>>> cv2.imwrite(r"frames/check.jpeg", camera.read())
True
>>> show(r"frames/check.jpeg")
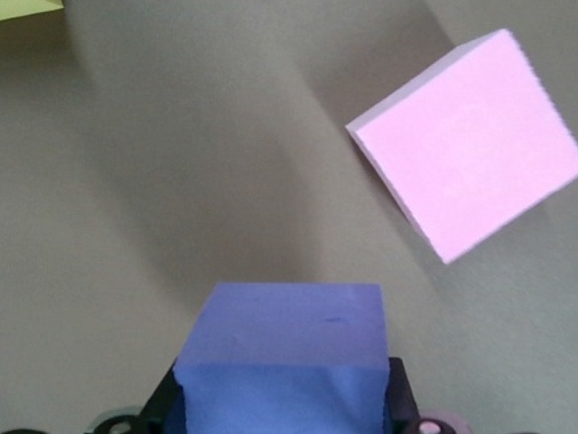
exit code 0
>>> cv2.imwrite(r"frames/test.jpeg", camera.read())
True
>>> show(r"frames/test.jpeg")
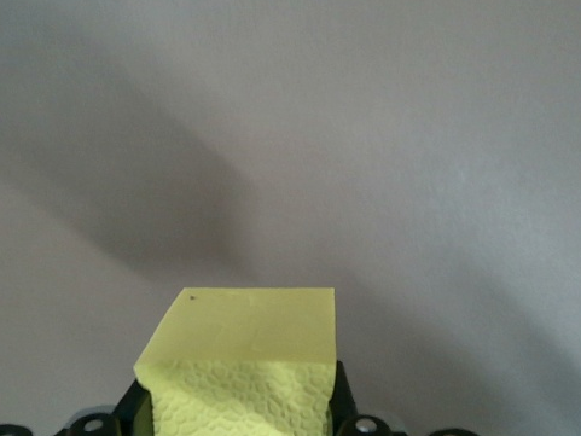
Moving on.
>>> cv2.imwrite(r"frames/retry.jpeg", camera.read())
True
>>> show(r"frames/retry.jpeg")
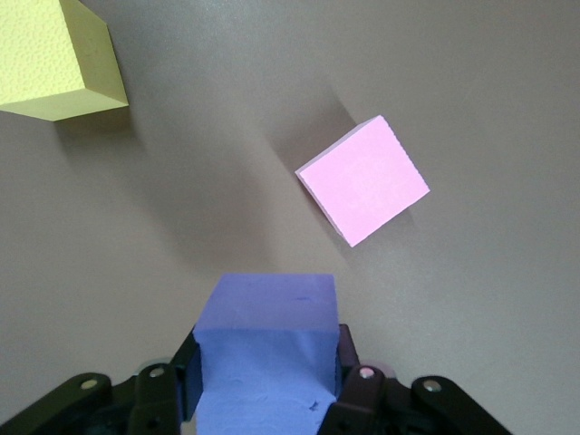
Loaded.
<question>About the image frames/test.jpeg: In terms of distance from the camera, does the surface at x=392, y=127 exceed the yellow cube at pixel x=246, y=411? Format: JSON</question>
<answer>{"result": true}</answer>
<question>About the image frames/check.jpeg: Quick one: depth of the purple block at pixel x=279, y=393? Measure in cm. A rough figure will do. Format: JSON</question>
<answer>{"result_cm": 14}</answer>
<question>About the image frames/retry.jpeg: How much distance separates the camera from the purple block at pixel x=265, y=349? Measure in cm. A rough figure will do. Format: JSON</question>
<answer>{"result_cm": 14}</answer>
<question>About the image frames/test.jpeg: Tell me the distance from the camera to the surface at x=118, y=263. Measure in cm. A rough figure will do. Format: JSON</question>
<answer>{"result_cm": 27}</answer>
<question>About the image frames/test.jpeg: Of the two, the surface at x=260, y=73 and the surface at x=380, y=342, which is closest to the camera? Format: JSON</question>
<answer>{"result": "surface at x=260, y=73"}</answer>
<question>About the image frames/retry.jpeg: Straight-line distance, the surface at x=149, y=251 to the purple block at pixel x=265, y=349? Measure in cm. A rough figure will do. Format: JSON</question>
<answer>{"result_cm": 18}</answer>
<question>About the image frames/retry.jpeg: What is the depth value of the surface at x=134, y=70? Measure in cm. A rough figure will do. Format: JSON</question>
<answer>{"result_cm": 26}</answer>
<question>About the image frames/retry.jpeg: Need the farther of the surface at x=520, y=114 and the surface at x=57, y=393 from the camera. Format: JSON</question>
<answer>{"result": "surface at x=520, y=114"}</answer>
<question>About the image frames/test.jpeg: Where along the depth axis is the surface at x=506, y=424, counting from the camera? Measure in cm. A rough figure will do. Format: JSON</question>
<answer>{"result_cm": 32}</answer>
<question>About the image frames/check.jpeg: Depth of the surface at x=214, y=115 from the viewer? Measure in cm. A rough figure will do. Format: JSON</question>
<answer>{"result_cm": 24}</answer>
